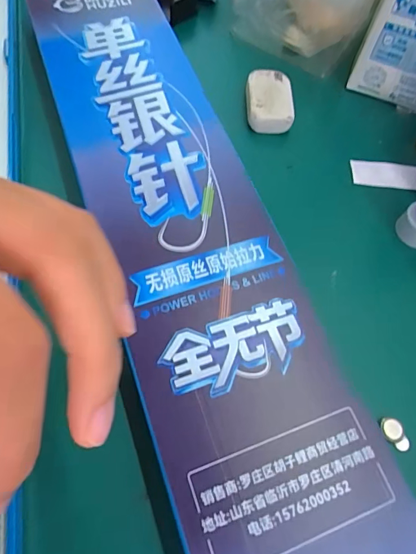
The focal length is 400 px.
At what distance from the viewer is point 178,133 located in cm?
22.4

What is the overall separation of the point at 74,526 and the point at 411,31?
0.323 meters

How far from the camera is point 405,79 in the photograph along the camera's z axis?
27.0cm

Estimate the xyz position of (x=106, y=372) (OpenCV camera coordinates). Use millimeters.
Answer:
(-25, 24, 99)

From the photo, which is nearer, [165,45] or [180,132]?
[180,132]

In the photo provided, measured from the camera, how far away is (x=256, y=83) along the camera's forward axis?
26.7cm

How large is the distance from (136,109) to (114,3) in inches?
4.38

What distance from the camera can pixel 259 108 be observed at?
0.256 m

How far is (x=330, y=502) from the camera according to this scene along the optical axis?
0.145 m

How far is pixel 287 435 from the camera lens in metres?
0.155

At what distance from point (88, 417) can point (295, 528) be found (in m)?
0.091

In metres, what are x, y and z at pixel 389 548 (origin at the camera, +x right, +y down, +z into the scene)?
(0.064, 0.096, 0.139)

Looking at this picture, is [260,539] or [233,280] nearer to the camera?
[260,539]

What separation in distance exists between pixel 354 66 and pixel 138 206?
196mm

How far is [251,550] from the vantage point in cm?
13.7

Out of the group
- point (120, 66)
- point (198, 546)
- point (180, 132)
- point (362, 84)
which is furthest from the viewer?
point (362, 84)

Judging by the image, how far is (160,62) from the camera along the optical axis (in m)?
0.253

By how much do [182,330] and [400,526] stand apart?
10.9 centimetres

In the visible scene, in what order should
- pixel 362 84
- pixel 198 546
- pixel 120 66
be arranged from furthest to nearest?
pixel 362 84, pixel 120 66, pixel 198 546

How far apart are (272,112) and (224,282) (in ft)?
0.440

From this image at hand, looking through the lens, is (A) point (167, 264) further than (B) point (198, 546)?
Yes

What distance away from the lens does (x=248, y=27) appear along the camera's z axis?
0.307m

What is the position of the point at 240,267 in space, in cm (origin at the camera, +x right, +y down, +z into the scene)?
(1.6, -0.4, 18.7)
